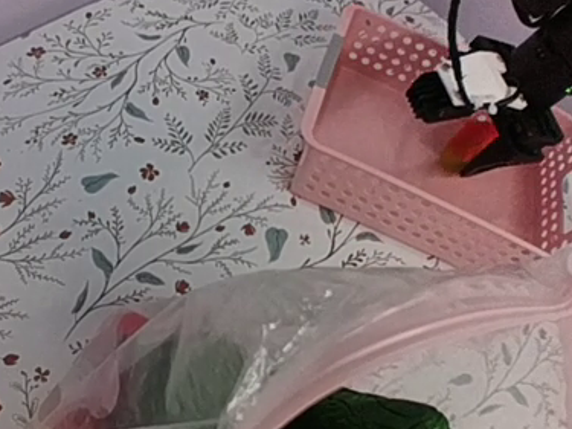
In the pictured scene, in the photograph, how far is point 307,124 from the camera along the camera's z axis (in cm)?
40.8

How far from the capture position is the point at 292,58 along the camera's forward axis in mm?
561

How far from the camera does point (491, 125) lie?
449 millimetres

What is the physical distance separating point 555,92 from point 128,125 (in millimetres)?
374

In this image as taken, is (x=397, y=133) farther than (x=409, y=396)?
Yes

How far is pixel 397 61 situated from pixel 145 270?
346 millimetres

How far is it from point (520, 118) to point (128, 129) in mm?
343

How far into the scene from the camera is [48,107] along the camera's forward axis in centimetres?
44.8

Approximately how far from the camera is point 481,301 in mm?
107

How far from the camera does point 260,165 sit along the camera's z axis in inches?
18.73

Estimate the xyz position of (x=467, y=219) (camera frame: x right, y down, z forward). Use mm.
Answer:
(151, 2, 415)

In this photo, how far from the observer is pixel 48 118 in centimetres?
44.2

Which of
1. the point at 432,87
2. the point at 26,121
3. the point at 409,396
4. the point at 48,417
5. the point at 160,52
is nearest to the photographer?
the point at 48,417

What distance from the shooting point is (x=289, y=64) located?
1.821 feet

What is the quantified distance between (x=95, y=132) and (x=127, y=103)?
0.05 metres

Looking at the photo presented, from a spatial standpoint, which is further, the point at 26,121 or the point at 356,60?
the point at 356,60

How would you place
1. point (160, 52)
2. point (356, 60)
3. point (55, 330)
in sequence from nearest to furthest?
point (55, 330) < point (160, 52) < point (356, 60)

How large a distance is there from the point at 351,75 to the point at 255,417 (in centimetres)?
52.2

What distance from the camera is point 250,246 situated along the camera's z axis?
0.43 metres

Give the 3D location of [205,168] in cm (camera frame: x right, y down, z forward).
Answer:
(-7.2, -4.1, 45.9)

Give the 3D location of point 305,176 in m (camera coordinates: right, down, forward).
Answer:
(0.017, -0.032, 0.438)

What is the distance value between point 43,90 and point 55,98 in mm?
17

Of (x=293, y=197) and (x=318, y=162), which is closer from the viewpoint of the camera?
(x=318, y=162)
